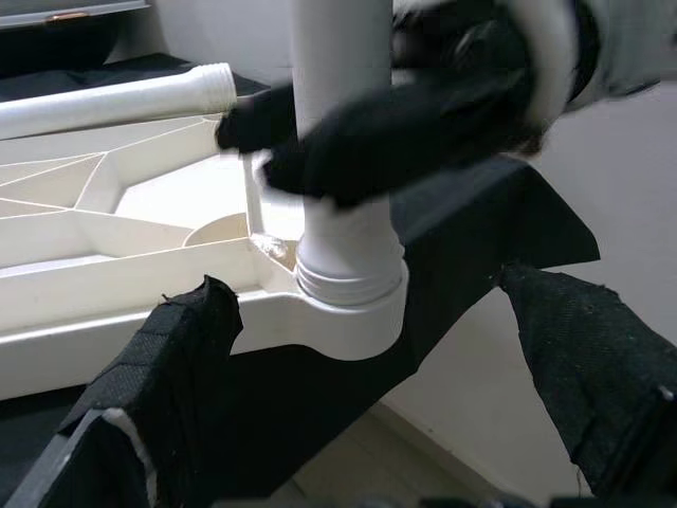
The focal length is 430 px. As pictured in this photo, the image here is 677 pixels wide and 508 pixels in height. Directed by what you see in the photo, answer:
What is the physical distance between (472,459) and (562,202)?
61.2 centimetres

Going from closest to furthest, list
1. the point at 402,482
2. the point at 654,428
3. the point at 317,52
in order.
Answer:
1. the point at 654,428
2. the point at 317,52
3. the point at 402,482

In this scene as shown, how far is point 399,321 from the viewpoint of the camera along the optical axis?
0.724 ft

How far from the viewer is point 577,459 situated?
76 mm

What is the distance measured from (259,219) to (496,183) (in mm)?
218

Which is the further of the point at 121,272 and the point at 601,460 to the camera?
the point at 121,272

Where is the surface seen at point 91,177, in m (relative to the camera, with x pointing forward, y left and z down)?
(0.335, 0.196, -0.065)

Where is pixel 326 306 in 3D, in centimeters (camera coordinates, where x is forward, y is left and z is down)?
(20.1, 0.6, 2.3)

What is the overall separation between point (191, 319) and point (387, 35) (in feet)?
0.358

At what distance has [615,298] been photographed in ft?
0.262

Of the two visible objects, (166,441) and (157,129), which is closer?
(166,441)

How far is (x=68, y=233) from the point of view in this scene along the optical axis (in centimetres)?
28.8

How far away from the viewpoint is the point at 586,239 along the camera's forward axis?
401 mm

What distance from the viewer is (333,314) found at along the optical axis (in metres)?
0.201

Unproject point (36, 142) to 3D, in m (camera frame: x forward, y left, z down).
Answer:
(0.413, 0.296, -0.114)

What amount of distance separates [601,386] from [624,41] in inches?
5.13

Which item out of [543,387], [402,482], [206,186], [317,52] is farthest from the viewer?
[402,482]

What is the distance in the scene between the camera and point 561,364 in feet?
0.264

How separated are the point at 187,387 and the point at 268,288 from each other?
0.150 meters

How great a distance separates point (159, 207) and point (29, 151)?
0.180 meters

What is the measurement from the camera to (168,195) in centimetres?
35.9

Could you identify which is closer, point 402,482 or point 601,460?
point 601,460

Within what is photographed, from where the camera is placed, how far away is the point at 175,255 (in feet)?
0.652
